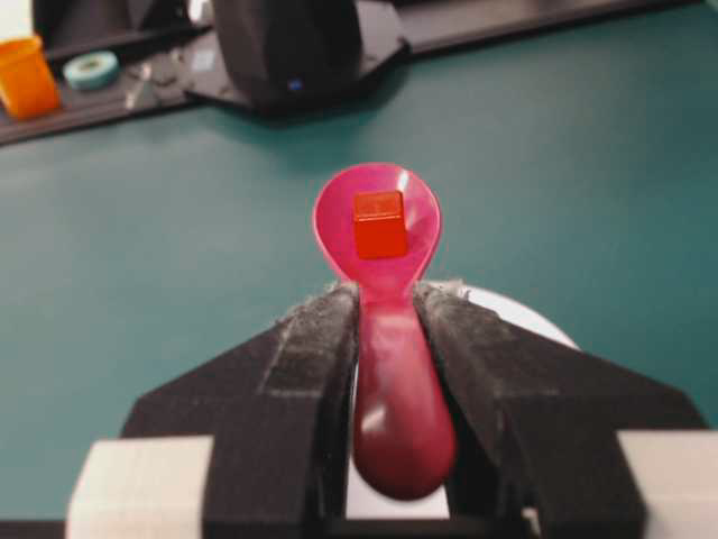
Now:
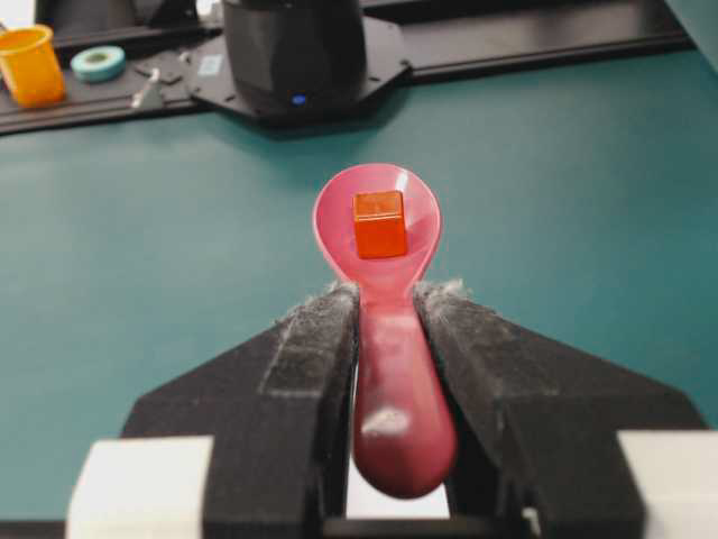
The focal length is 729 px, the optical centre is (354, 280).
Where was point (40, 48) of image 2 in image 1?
[31, 59]
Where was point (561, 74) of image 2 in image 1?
[564, 39]
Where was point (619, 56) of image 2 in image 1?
[624, 16]
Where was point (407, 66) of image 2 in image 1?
[404, 43]
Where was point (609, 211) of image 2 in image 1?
[625, 170]
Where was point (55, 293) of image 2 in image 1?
[55, 298]
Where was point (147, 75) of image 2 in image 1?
[140, 77]
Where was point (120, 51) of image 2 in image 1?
[113, 55]
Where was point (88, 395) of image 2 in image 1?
[91, 397]
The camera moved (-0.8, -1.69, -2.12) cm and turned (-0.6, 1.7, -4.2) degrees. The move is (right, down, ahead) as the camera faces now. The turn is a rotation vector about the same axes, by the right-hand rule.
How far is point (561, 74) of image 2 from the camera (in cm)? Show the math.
Match in image 1: (564, 39)
Lens distortion: small
With the camera's turn undone = (564, 39) rotated by (0.6, -1.7, 4.2) degrees = (559, 48)
Parallax in y = 48 - 74 = -26 px
Pixels from centre = 48 - 280 = -232 px
Depth = (focal length * move down - pixels from centre * move ahead) / parallax = (729 * (-1.69) - (-232) * (-2.12)) / (-26) = (-1232.01 - 491.84) / (-26) = -1723.85 / (-26) = 66.3 cm
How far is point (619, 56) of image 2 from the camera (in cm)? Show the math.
Match in image 1: (624, 16)
Lens distortion: small
With the camera's turn undone = (624, 16) rotated by (0.6, -1.7, 4.2) degrees = (619, 30)
Parallax in y = 30 - 56 = -26 px
Pixels from centre = 30 - 280 = -250 px
Depth = (focal length * move down - pixels from centre * move ahead) / parallax = (729 * (-1.69) - (-250) * (-2.12)) / (-26) = (-1232.01 - 530) / (-26) = -1762.01 / (-26) = 67.8 cm
